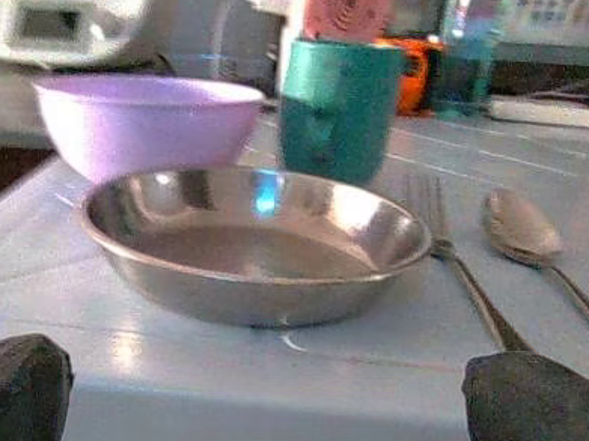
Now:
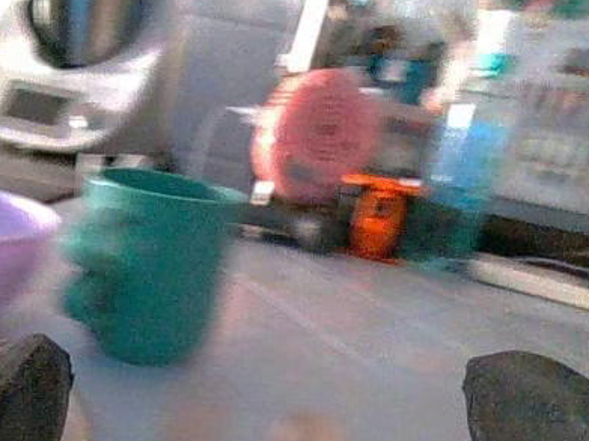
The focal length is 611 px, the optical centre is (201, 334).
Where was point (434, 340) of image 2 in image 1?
[503, 159]
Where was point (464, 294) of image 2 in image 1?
[493, 129]
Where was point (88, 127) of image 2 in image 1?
[105, 37]
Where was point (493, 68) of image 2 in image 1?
out of view
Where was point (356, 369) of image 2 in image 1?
[470, 181]
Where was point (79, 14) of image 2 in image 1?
out of view
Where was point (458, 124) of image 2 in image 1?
out of view
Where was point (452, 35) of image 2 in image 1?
out of view
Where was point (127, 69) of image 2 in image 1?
out of view
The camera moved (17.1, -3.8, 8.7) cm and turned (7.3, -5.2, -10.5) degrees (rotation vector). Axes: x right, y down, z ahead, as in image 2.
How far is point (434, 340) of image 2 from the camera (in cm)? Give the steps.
In image 1: (503, 159)
Lens distortion: small
With the camera's turn undone = (503, 159) rotated by (-7.3, 5.2, 10.5) degrees = (588, 298)
Shift in x = 588 - 434 = 154 px
Pixels from centre = 588 - 201 = 387 px
Depth = (focal length × move right - pixels from centre × move ahead) / shift = (611 × 17.1 - 387 × 8.7) / 154 = (10448.1 - 3366.9) / 154 = 7081.2 / 154 = 46.0 cm
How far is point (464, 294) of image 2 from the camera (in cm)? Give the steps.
In image 1: (493, 129)
Lens distortion: small
With the camera's turn undone = (493, 129) rotated by (-7.3, 5.2, 10.5) degrees = (581, 266)
Shift in x = 581 - 464 = 117 px
Pixels from centre = 581 - 201 = 380 px
Depth = (focal length × move right - pixels from centre × move ahead) / shift = (611 × 17.1 - 380 × 8.7) / 117 = (10448.1 - 3306) / 117 = 7142.1 / 117 = 61.0 cm
